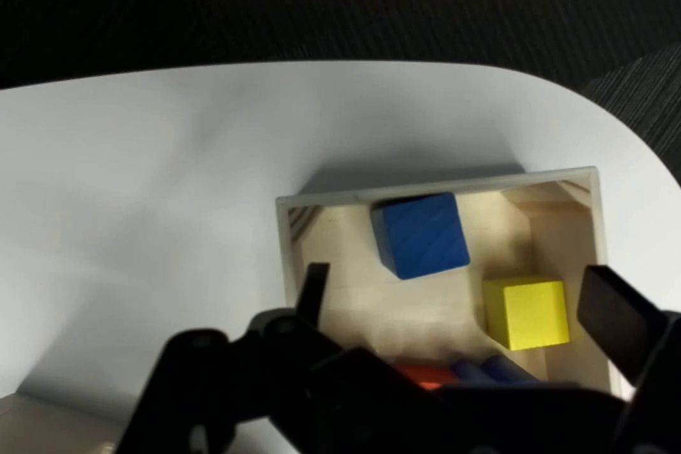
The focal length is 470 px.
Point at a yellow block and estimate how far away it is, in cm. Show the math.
Pixel: (530, 315)
Edges: (484, 317), (566, 309)
Apparent size = sqrt((566 - 484)^2 + (317 - 309)^2) = 82 px
Actual size ≈ 4.1 cm
Distance from the camera = focal length * actual size / apparent size = 470 * 4.1 / 82 = 23.5 cm
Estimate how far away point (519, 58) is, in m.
1.022
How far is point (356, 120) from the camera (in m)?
0.244
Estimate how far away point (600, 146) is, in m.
0.256
